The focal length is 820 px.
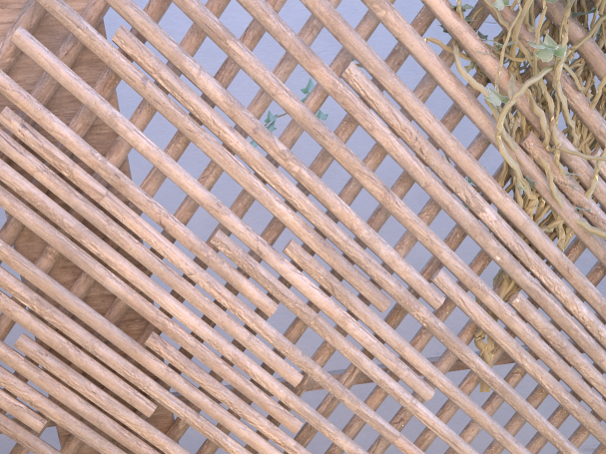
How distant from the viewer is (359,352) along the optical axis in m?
1.80

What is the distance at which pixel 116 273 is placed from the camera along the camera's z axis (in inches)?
71.1

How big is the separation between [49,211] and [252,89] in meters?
1.65

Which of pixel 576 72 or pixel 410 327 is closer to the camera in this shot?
pixel 576 72

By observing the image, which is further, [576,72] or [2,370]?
[576,72]

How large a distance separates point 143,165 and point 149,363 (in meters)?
1.60

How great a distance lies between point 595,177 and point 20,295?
119 cm

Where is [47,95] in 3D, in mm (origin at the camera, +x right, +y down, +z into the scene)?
(-467, -215, 1769)

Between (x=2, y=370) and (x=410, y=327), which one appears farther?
(x=410, y=327)

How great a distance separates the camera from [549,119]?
189 centimetres

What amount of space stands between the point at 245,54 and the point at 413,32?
33cm

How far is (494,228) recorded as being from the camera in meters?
1.86

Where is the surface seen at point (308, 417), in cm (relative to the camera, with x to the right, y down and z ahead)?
(1, 38, 178)

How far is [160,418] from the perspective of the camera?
5.93ft

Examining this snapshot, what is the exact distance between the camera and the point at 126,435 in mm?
1706

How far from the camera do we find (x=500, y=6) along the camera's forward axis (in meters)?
1.80

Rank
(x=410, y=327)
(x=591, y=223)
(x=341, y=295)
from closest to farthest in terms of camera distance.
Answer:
(x=341, y=295)
(x=591, y=223)
(x=410, y=327)

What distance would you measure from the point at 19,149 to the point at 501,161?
2047 mm

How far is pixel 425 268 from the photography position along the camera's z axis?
1.90 m

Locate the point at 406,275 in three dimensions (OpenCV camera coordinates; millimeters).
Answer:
(216, 94, 1823)

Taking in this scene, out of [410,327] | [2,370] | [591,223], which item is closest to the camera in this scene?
[2,370]

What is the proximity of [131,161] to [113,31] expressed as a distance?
0.38m

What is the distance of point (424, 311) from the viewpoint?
6.00 feet
